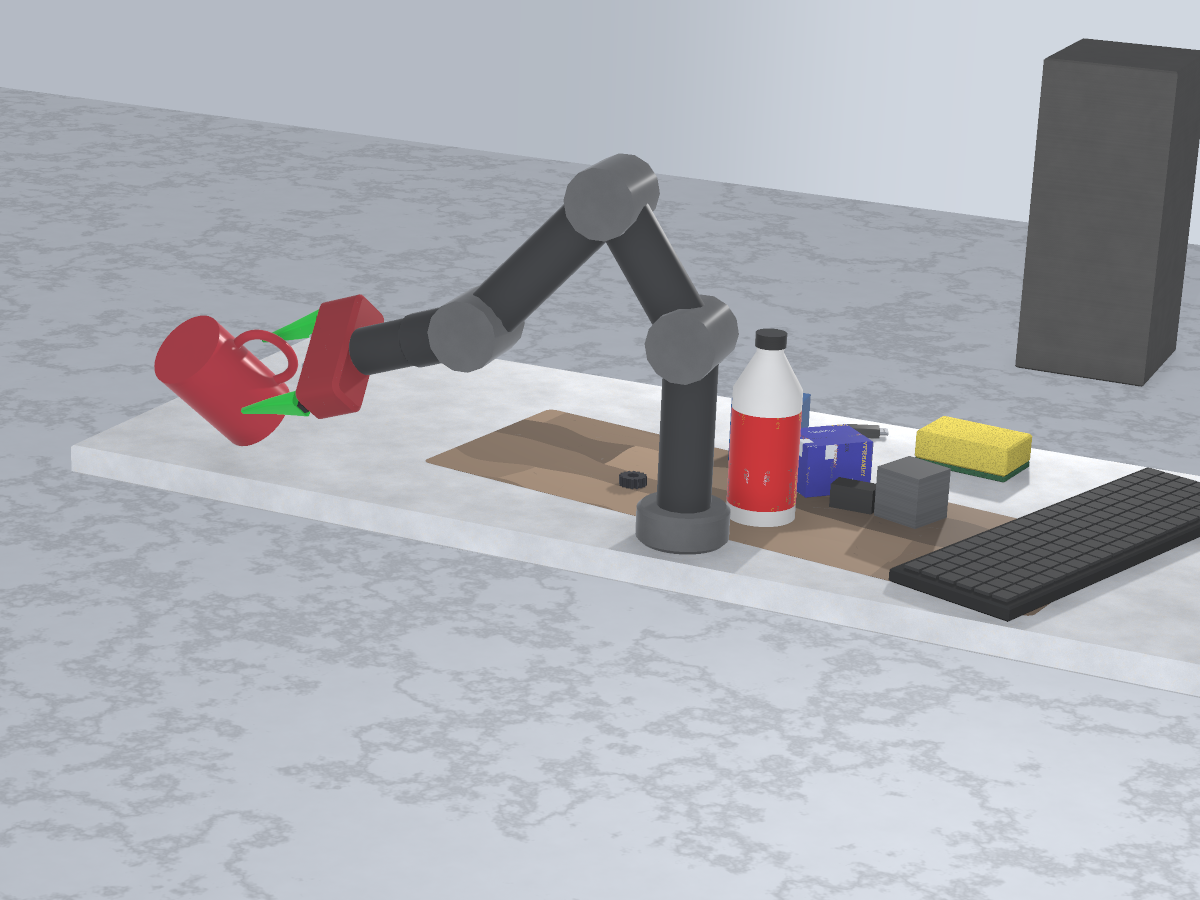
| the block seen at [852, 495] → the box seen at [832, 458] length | 0.05 metres |
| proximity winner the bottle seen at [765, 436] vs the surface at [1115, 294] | the bottle seen at [765, 436] |
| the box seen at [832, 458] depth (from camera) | 2.48 metres |
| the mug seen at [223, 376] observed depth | 2.43 metres |
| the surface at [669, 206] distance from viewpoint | 7.01 metres |
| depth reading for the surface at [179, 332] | 2.46 metres |
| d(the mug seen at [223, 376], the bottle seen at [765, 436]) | 0.53 metres |
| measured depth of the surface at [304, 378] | 2.38 metres |
